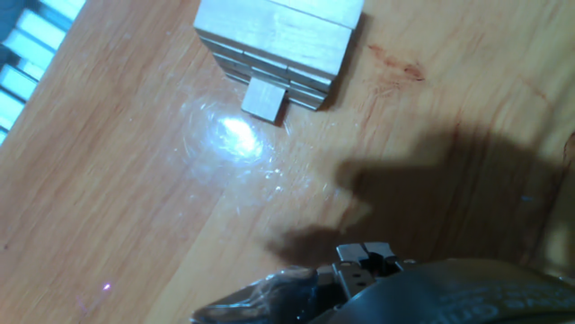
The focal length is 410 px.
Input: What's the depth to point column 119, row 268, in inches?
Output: 12.5
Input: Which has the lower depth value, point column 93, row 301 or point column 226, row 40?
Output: point column 226, row 40
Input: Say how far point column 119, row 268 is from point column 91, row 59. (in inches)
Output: 6.4
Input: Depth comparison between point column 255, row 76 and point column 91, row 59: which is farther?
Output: point column 91, row 59
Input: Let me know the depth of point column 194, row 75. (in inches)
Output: 12.5
